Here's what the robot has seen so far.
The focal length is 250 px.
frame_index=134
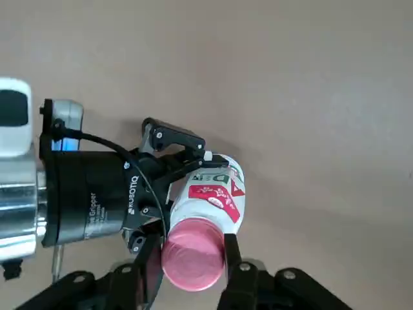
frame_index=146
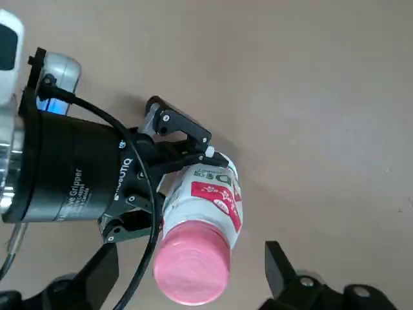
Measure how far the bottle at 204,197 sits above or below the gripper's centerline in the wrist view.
Up by 1.0 inches.

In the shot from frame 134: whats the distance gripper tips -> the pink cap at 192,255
~0.3 inches.

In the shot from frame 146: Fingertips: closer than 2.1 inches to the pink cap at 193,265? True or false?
True.

